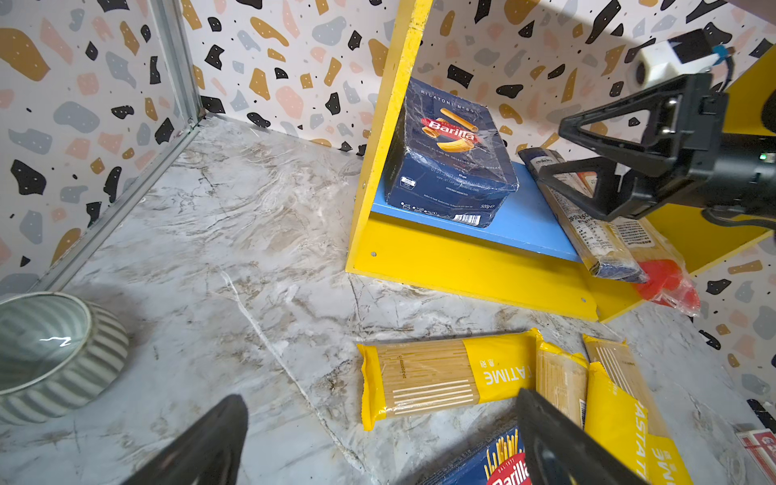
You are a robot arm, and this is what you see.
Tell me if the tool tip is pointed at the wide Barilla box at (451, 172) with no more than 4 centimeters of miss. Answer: No
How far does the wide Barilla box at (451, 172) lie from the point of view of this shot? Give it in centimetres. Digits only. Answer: 29.4
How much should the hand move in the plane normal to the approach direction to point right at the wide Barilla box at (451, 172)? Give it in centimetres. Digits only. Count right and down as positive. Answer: (7.8, -3.1)
